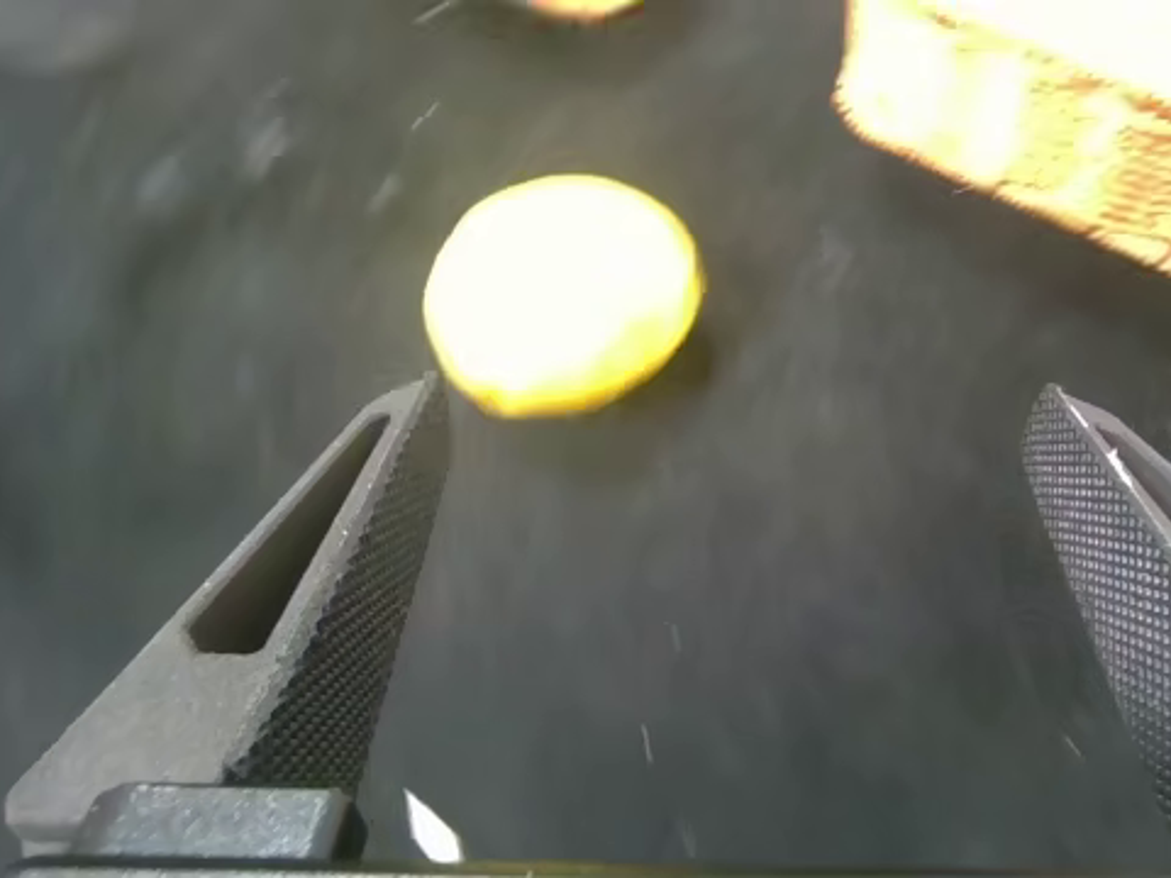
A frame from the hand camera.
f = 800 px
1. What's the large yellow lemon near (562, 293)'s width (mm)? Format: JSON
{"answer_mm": 83}
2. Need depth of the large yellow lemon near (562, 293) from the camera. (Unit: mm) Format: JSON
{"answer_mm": 222}
